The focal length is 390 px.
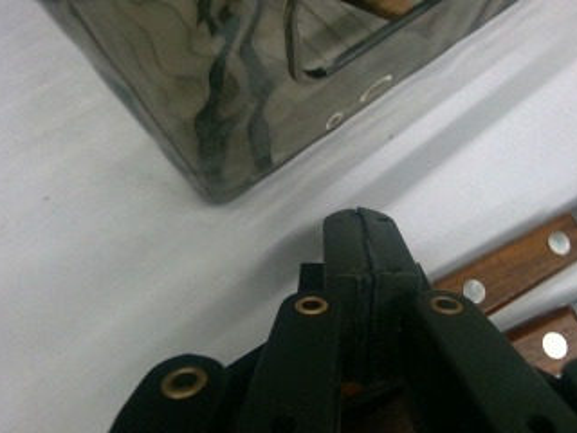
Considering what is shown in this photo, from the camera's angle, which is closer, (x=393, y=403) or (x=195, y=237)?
(x=393, y=403)

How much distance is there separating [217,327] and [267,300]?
16 mm

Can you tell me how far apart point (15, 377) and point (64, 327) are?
0.017m

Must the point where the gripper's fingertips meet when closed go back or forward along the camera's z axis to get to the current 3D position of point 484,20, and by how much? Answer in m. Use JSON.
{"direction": "forward", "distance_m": 0.021}

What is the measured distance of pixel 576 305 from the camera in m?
0.100

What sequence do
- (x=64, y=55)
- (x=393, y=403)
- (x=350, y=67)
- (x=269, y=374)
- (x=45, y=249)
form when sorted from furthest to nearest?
(x=64, y=55) → (x=45, y=249) → (x=350, y=67) → (x=393, y=403) → (x=269, y=374)

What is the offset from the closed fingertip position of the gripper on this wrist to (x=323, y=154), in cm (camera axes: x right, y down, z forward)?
(-0.7, -2.8, 1.4)

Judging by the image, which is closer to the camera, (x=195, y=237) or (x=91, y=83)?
(x=195, y=237)

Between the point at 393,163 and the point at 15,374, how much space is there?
0.125m

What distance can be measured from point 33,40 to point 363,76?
12.5 cm

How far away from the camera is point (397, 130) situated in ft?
0.415

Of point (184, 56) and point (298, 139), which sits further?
point (298, 139)

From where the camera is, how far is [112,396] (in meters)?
0.108

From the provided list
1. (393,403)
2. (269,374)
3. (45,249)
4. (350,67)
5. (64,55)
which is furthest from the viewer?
(64,55)

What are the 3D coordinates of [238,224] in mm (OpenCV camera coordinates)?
(-15, 2, 121)

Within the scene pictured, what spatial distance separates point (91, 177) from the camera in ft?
0.431

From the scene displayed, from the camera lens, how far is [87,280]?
120mm

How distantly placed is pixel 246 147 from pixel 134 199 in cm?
4.7

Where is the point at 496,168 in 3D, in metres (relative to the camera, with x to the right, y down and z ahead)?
(0.066, -0.015, 0.119)

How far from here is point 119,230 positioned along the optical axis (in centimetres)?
12.4

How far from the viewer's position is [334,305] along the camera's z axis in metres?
0.070

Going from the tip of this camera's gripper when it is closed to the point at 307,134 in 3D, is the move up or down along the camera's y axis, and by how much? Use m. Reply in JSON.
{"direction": "up", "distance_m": 0.032}

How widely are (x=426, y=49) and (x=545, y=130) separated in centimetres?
4.7

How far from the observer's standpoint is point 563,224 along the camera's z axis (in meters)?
0.102

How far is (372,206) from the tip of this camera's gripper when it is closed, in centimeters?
1.4

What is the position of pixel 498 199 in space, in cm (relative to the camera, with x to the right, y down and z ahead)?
(6.5, -0.5, 11.5)

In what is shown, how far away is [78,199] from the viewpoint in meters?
0.129
